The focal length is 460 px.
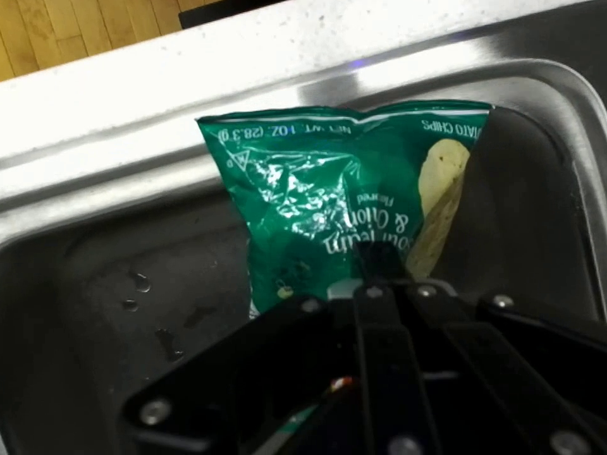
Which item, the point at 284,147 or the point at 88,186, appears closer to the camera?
the point at 284,147

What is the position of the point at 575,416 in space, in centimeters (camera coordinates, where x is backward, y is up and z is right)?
(-7.5, -3.0, 4.3)

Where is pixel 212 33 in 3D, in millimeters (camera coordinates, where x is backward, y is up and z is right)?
(-241, 102, -48)

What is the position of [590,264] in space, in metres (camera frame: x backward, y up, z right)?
(-0.272, -0.021, 0.166)

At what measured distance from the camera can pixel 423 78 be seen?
0.807 ft

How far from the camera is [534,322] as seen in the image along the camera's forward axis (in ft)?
0.368

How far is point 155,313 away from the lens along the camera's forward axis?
1.269 feet

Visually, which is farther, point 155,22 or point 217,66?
point 155,22

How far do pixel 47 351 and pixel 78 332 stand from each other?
0.043 meters

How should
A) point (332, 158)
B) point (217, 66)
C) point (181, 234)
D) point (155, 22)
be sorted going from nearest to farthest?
point (332, 158)
point (217, 66)
point (181, 234)
point (155, 22)

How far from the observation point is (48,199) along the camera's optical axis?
250mm

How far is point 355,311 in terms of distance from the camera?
0.383 ft

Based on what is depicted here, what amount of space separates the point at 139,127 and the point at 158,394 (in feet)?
0.617

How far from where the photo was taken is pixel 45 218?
25.3cm

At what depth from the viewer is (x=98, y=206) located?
9.98 inches

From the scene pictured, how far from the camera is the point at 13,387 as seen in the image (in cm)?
28.6

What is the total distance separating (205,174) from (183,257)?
5.68 inches

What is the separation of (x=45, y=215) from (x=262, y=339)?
0.201 m

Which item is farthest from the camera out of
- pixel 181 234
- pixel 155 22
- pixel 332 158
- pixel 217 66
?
pixel 155 22

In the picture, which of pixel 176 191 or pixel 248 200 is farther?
pixel 176 191

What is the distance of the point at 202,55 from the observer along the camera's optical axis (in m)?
0.243

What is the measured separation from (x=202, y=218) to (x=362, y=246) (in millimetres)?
239

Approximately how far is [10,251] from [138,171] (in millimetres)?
91
